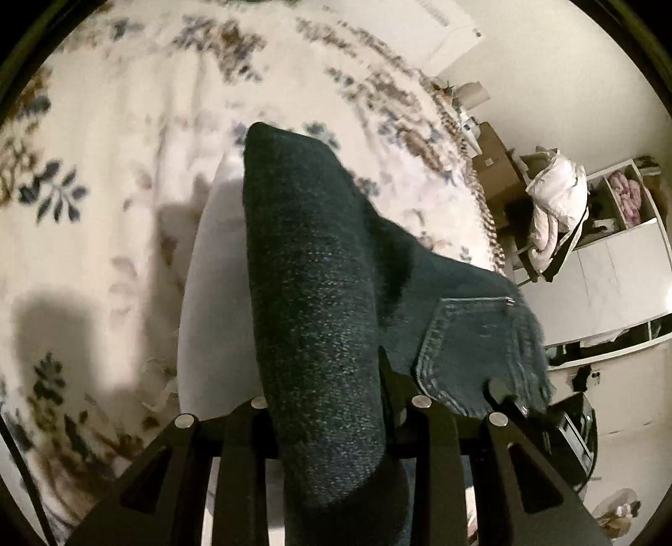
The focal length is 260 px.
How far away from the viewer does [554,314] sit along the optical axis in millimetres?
1926

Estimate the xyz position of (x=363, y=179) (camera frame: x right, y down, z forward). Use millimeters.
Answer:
(41, -183, 417)

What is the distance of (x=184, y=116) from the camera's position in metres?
0.241

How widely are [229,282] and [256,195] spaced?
0.062 metres

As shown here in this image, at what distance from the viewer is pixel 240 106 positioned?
0.300 m

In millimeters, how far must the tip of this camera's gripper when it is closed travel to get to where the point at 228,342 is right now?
63

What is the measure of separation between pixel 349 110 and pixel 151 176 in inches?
16.85

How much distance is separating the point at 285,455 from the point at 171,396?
18.9 centimetres

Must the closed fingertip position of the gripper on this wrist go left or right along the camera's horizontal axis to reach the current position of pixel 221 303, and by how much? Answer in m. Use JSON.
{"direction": "left", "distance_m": 0.068}

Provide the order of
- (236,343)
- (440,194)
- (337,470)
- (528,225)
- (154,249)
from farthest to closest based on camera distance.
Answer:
1. (528,225)
2. (440,194)
3. (154,249)
4. (236,343)
5. (337,470)

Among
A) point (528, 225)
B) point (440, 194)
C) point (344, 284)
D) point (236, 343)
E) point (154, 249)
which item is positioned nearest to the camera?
point (344, 284)

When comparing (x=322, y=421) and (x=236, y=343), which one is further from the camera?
(x=236, y=343)

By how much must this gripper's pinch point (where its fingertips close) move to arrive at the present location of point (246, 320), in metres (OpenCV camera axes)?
(-0.053, -0.014, 0.010)

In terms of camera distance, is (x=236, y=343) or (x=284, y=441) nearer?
(x=284, y=441)

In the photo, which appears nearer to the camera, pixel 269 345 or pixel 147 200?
pixel 269 345

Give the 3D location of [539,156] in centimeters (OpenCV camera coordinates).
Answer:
(148.8, -95.6, 130.5)

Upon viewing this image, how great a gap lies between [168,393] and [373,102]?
2.348ft

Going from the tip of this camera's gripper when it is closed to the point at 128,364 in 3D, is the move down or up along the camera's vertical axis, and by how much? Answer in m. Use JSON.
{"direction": "down", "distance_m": 0.037}

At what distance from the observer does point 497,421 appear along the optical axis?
63 millimetres

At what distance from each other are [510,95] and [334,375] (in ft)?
7.105

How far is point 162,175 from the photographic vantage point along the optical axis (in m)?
0.219

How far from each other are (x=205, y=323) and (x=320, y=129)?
392 mm

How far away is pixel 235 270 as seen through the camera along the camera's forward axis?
0.143 metres

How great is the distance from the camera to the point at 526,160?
1434mm

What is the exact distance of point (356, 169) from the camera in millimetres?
414

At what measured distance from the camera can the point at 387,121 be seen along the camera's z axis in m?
0.546

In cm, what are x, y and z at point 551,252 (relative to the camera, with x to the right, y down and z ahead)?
(151.1, -23.1, 136.2)
